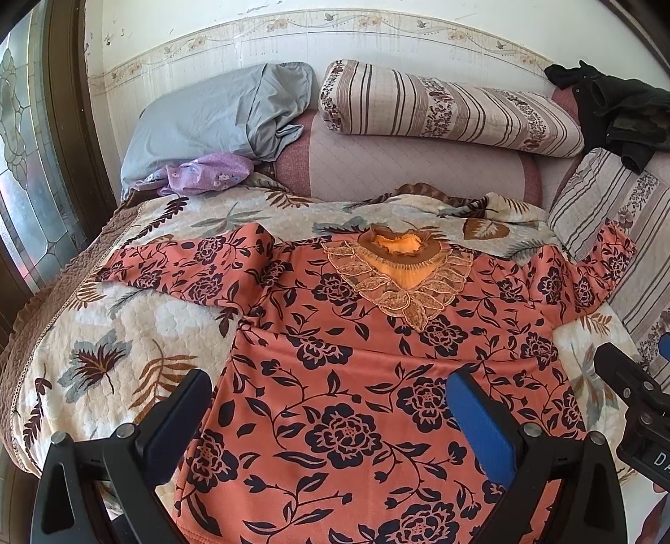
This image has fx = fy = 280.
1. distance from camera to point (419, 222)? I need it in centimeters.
57.4 cm
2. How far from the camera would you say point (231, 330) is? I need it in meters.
0.353 m
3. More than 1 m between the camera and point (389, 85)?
no
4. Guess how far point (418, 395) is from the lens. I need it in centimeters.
27.4 cm
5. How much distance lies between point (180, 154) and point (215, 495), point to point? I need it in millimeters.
781 mm
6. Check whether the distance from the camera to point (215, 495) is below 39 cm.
yes
